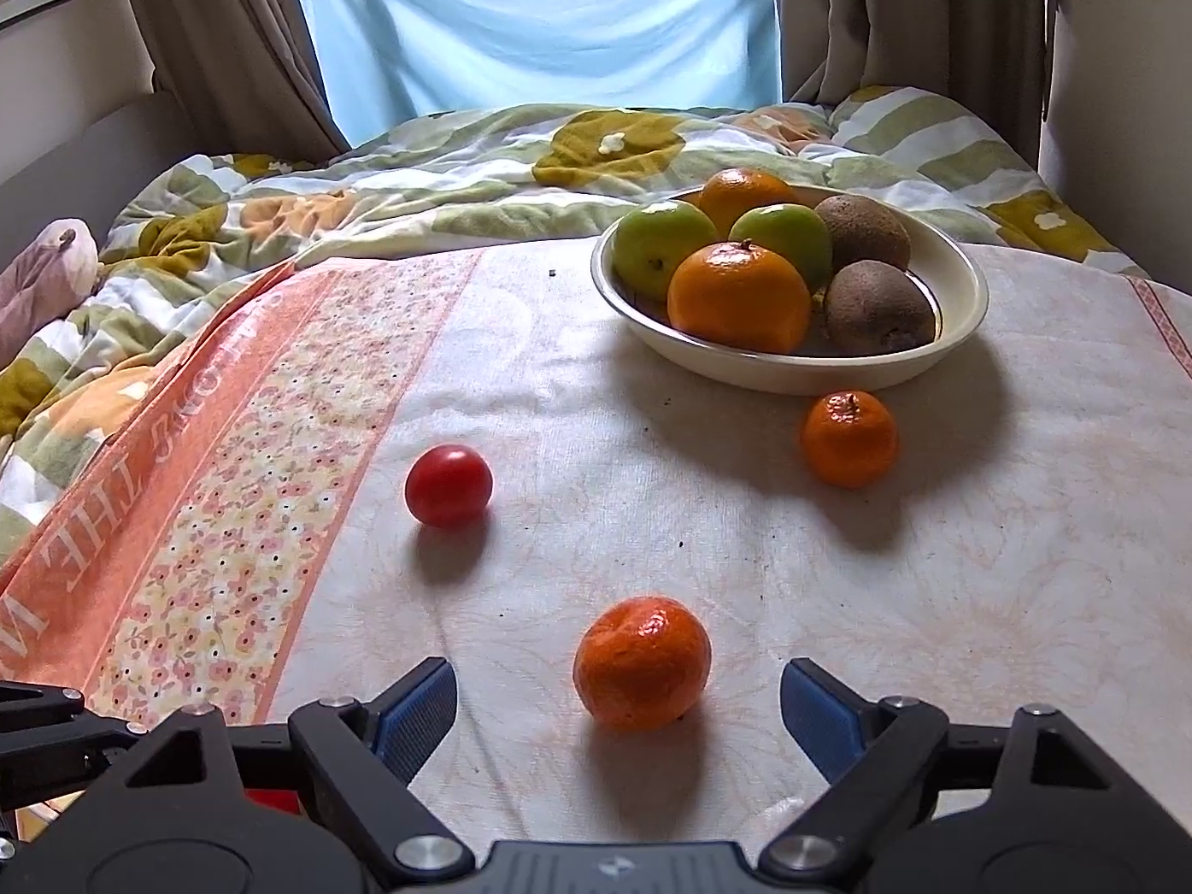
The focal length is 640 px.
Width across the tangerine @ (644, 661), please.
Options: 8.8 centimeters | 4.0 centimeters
4.0 centimeters
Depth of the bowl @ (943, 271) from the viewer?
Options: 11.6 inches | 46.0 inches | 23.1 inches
11.6 inches
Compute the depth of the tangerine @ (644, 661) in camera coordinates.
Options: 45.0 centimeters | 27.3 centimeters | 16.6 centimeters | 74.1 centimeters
16.6 centimeters
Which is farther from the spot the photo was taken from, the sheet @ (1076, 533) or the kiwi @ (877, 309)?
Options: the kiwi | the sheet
the kiwi
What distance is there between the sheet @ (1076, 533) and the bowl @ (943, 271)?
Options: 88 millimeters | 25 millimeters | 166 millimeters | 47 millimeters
166 millimeters
